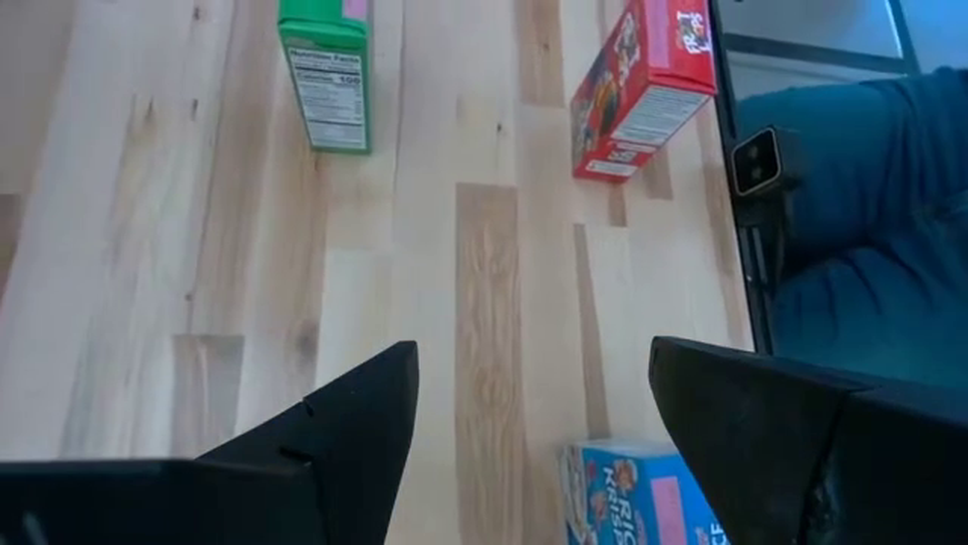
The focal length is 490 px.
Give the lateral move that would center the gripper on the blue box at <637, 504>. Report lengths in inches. right: 2.2 in
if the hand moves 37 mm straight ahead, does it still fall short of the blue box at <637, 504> yes
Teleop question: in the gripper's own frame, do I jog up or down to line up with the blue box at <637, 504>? down
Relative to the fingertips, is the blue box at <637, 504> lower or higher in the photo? lower
